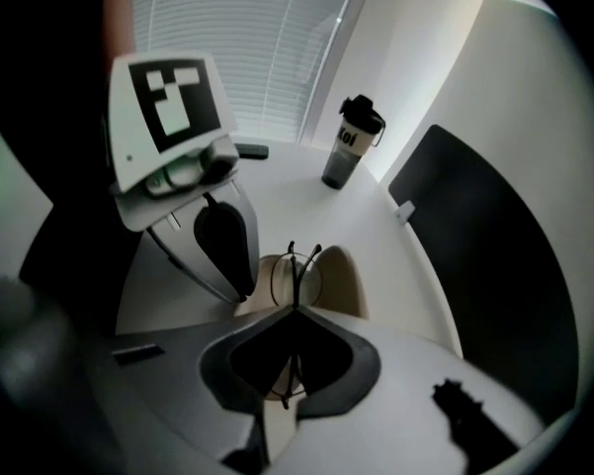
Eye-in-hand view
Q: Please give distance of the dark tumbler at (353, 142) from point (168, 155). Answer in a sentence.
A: The distance from the dark tumbler at (353, 142) to point (168, 155) is 12.8 in.
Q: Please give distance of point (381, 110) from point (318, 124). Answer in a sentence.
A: The distance from point (381, 110) to point (318, 124) is 9.7 in.
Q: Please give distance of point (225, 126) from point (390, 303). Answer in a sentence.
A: The distance from point (225, 126) to point (390, 303) is 13.4 in.
